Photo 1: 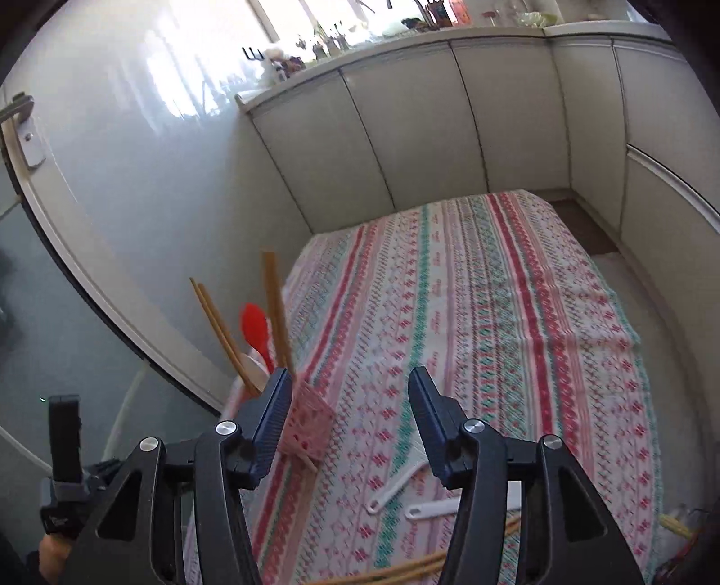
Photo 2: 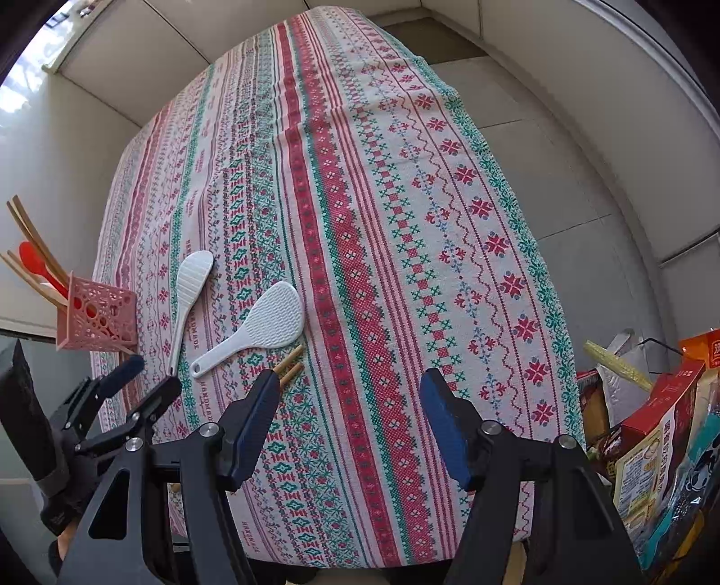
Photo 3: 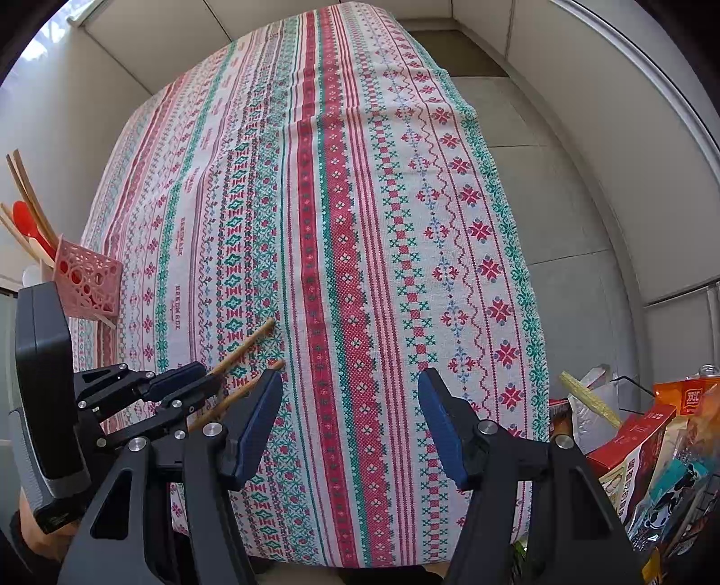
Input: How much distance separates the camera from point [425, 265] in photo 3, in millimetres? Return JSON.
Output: {"value_mm": 182}
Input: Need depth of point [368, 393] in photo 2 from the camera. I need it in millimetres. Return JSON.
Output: {"value_mm": 177}
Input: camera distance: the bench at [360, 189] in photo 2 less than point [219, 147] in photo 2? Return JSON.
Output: {"value": true}
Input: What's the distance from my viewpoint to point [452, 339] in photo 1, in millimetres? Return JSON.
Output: {"value_mm": 352}
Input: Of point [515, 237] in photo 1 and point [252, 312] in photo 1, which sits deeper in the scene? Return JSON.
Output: {"value": "point [515, 237] in photo 1"}
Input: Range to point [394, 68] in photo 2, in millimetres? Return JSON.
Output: {"value_mm": 217}
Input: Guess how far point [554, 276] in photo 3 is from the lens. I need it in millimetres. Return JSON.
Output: {"value_mm": 446}
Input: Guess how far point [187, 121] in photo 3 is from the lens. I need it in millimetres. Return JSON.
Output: {"value_mm": 290}
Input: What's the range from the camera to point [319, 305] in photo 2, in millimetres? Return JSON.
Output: {"value_mm": 195}
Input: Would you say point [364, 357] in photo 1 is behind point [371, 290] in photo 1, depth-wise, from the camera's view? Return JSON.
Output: {"value": false}
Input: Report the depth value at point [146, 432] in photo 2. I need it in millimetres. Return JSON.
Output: {"value_mm": 128}
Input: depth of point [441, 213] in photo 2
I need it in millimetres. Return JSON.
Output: {"value_mm": 178}
